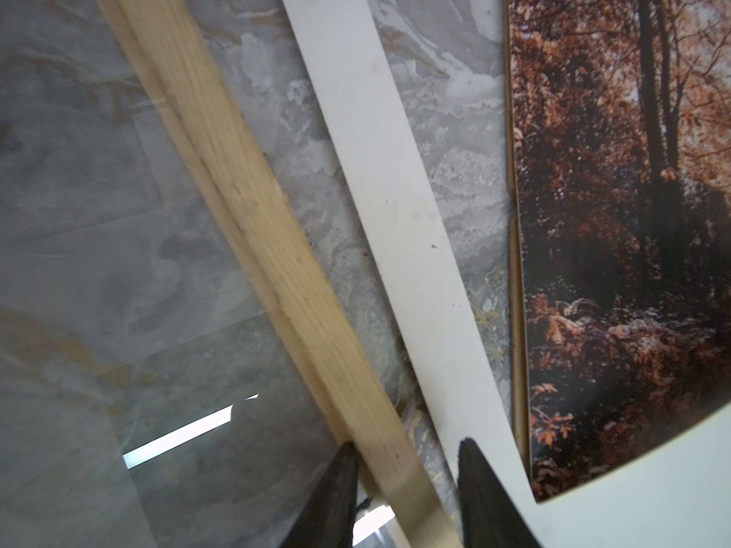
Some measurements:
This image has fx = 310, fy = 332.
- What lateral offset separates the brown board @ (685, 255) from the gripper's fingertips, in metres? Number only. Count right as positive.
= +0.138
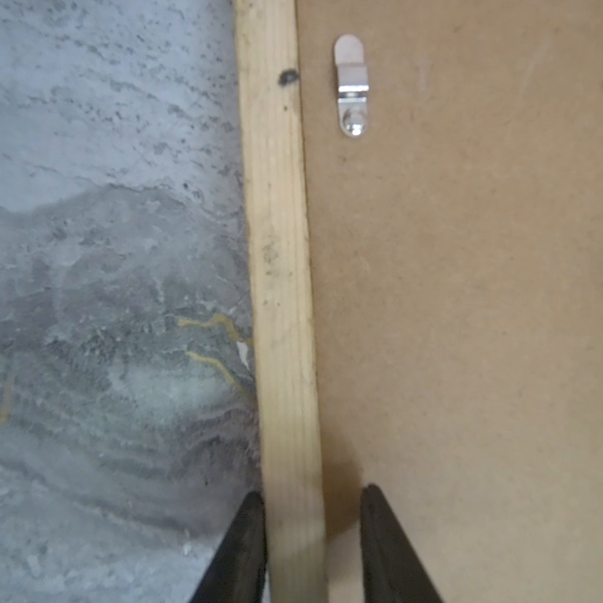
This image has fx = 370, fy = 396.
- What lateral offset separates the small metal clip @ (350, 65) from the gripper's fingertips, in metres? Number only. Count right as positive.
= +0.011
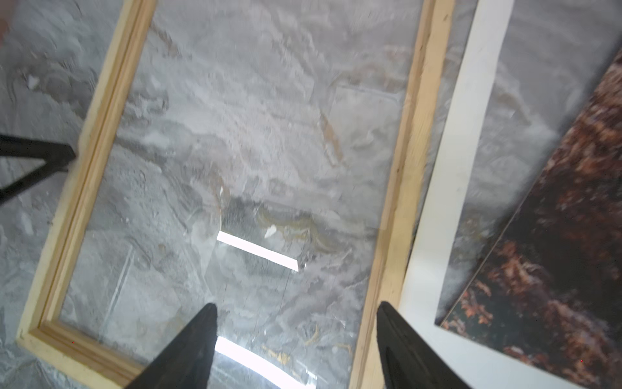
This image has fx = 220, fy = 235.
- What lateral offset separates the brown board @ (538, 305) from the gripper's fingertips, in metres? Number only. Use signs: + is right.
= +0.164
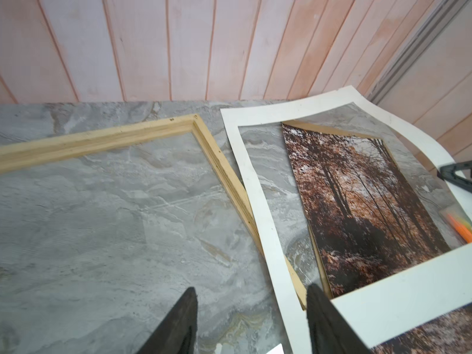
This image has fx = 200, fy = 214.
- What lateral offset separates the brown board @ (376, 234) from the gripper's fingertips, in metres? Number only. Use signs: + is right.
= +0.223
